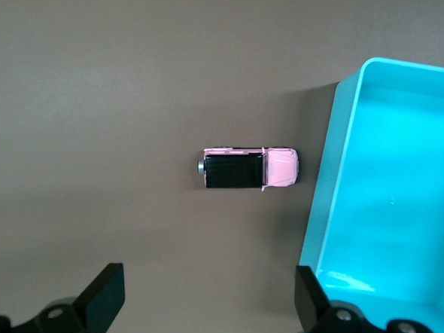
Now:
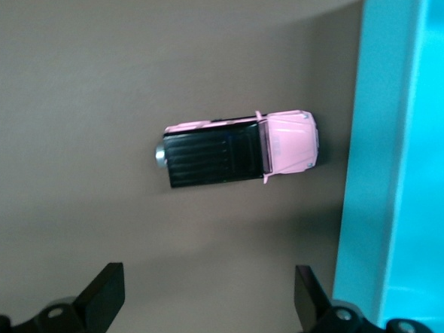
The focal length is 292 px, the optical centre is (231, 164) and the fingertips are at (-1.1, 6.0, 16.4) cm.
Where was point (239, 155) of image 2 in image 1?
[249, 173]
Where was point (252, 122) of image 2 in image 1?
[259, 154]
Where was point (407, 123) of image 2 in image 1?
[342, 161]
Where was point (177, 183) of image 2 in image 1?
[210, 185]
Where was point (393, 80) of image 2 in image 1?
[341, 134]
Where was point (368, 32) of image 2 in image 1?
[336, 104]
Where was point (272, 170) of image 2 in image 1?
[268, 183]
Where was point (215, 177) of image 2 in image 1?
[234, 184]
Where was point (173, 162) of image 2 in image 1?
[209, 172]
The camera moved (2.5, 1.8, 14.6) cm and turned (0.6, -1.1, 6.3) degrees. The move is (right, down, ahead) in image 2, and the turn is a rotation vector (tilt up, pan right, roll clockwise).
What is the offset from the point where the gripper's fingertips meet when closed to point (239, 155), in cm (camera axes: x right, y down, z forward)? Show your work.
Match in image 1: (249, 173)
Lens distortion: small, but the point shifts too little to triangulate reliably
Depth ≈ 22.2 cm
Right of the camera = (x − centre x) × depth / focal length = (239 − 231) × 22.2 / 292 = 0.6 cm
Down from the camera = (y − centre y) × depth / focal length = (155 − 164) × 22.2 / 292 = -0.7 cm
Offset = (right, down, depth) − fingertips = (0.6, -0.7, 22.2) − (-1.1, 6.0, 16.4) = (1.7, -6.7, 5.8) cm
Between the fingers? no
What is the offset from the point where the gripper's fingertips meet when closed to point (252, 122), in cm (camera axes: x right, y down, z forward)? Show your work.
Match in image 1: (259, 154)
Lens distortion: small
Without the rotation = (259, 154) rotated by (-0.6, 1.1, -6.3) degrees = (264, 154)
Shift in y = 154 − 122 = 32 px
Pixels from centre = 154 − 164 = -10 px
Depth = (focal length × move down − pixels from centre × move ahead) / shift = (292 × 1.8 − (-10) × 14.6) / 32 = (525.6 − (-146)) / 32 = 671.6 / 32 = 21.0 cm
Right of the camera = (x − centre x) × depth / focal length = (252 − 231) × 21.0 / 292 = 1.5 cm
Down from the camera = (y − centre y) × depth / focal length = (122 − 164) × 21.0 / 292 = -3.0 cm
Offset = (right, down, depth) − fingertips = (1.5, -3.0, 21.0) − (-1.1, 6.0, 16.4) = (2.6, -9.0, 4.6) cm
Between the fingers? no
